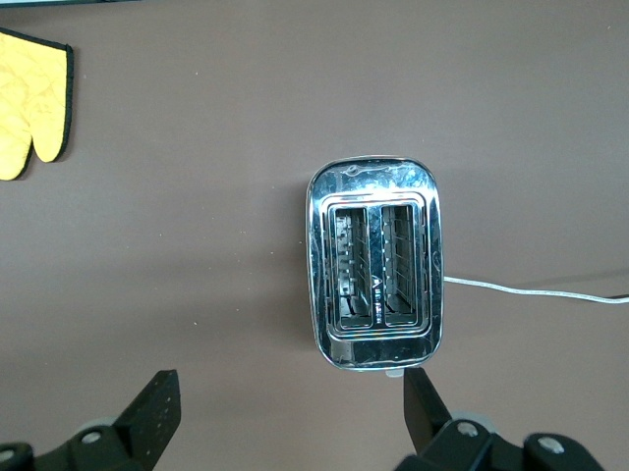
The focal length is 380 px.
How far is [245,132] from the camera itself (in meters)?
0.602

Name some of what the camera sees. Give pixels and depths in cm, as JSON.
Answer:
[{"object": "toaster", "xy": [376, 265], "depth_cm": 43.6}]

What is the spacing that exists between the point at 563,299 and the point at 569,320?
1.44 inches

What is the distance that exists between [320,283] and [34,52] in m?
0.569

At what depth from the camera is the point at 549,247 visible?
2.019 feet

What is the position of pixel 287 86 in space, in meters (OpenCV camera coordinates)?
(-0.046, -0.237, 0.597)

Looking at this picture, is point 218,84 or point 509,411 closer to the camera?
point 218,84

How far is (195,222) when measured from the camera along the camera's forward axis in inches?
24.08

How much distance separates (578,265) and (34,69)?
3.010 feet

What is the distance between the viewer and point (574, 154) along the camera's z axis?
60.4 cm

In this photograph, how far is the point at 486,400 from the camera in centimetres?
63.5

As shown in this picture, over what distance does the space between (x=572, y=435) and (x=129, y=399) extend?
2.470 feet

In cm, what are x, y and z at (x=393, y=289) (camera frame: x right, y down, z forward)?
(10.5, 7.2, 51.9)

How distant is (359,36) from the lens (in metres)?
0.591

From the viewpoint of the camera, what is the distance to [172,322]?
624 mm

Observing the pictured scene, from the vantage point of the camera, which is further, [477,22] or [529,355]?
[529,355]

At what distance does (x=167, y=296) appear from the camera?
62.1 centimetres
